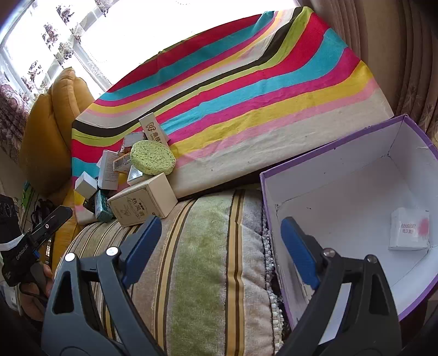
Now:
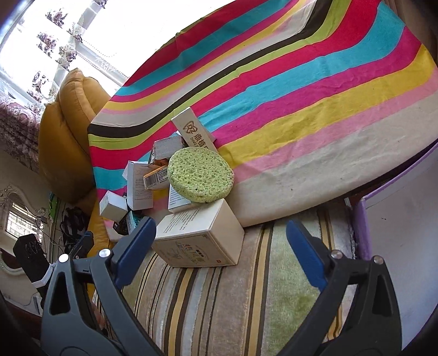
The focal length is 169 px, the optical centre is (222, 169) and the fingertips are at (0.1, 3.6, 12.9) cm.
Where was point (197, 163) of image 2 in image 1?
[151, 150]
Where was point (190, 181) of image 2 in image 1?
[143, 159]
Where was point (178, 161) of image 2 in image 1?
[138, 147]
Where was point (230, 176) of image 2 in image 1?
[172, 161]
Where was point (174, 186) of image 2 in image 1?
[132, 161]
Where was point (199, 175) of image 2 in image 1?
[151, 157]
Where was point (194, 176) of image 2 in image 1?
[147, 156]
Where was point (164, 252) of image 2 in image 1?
[118, 210]
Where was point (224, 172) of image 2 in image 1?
[169, 158]
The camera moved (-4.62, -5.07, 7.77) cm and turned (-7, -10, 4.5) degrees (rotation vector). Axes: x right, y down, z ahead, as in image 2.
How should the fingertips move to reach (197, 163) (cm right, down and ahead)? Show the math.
In image 1: (151, 150)
Lens distortion: too large to triangulate
Depth by eye: about 19.5 cm
Right of the camera = (x - centre x) * depth / focal length = (197 - 222) * 19.5 / 169 = -2.9 cm
Down from the camera = (y - centre y) * depth / focal length = (163 - 169) * 19.5 / 169 = -0.7 cm
Offset = (right, down, depth) - fingertips = (-2.9, -0.7, 19.5) - (0.1, 3.6, 12.9) = (-3.0, -4.3, 6.6) cm
If I closed now, would that point be between the fingertips? no
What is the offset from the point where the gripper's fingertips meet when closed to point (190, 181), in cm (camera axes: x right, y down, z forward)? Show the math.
In image 1: (143, 159)
Lens distortion: small
With the camera's turn undone = (143, 159) rotated by (7, 10, -4.5) degrees = (175, 144)
Disparity in y = 144 - 181 = -37 px
Pixels from centre = 144 - 169 = -25 px
Depth = (focal length * move down - pixels from centre * move ahead) / disparity = (169 * (-5.07) - (-25) * 7.77) / (-37) = (-856.83 - (-194.25)) / (-37) = -662.58 / (-37) = 17.9 cm
Right of the camera = (x - centre x) * depth / focal length = (190 - 222) * 17.9 / 169 = -3.4 cm
Down from the camera = (y - centre y) * depth / focal length = (181 - 169) * 17.9 / 169 = 1.3 cm
Offset = (right, down, depth) - fingertips = (-3.4, 1.3, 17.9) - (0.1, 3.6, 12.9) = (-3.5, -2.3, 5.0) cm
If I closed now, would that point be between the fingertips? no
